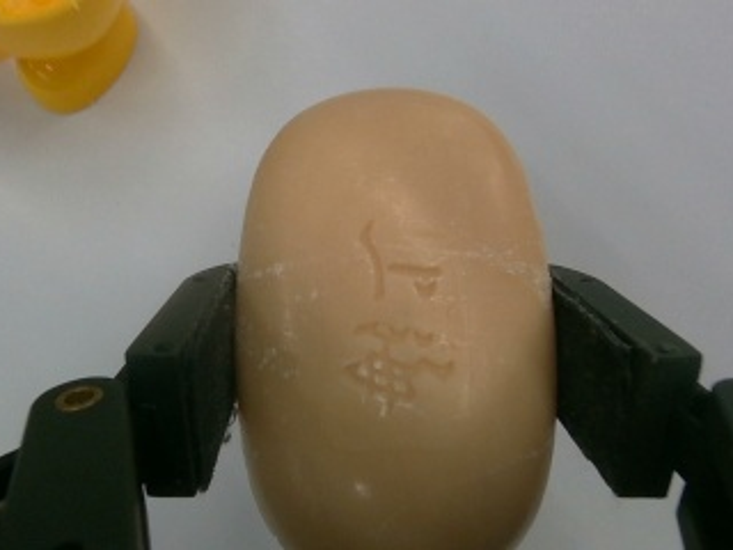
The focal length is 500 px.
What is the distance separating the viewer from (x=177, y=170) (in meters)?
0.171

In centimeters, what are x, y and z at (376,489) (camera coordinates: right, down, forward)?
(0.1, 3.0, 6.9)

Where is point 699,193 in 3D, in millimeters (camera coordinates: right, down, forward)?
(115, -28, 176)

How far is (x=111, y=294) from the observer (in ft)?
0.523

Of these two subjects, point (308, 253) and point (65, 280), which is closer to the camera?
point (308, 253)

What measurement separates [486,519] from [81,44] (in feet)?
0.523

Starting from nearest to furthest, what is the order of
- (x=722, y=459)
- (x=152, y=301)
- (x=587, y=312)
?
(x=722, y=459) → (x=587, y=312) → (x=152, y=301)

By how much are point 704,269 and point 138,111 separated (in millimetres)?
204

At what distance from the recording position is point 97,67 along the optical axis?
16.7 cm

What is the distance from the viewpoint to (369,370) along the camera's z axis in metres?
0.070

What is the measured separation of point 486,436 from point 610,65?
0.567 feet

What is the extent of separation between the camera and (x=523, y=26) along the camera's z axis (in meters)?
0.192

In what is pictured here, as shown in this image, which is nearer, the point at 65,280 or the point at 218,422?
the point at 218,422

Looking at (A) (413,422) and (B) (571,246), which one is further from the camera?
(B) (571,246)

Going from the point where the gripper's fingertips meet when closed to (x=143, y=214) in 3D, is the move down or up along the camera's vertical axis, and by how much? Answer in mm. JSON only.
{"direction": "up", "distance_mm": 27}

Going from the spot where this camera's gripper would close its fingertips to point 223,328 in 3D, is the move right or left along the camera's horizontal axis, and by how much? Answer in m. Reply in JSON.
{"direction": "left", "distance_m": 0.027}

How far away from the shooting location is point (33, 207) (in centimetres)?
16.6

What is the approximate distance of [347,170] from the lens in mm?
77

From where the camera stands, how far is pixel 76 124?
17.4 cm

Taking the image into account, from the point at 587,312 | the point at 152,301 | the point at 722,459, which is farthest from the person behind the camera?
the point at 152,301

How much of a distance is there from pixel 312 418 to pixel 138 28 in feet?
0.590

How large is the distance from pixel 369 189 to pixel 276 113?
0.118 m

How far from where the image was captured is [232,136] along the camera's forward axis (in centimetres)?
17.6

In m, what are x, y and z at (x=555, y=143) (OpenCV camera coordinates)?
(0.067, -0.047, 0.179)

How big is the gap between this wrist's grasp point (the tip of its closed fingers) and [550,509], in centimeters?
8.8

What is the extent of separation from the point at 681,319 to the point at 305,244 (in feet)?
0.474

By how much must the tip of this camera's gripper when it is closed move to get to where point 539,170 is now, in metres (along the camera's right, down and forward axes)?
(0.056, -0.043, 0.064)
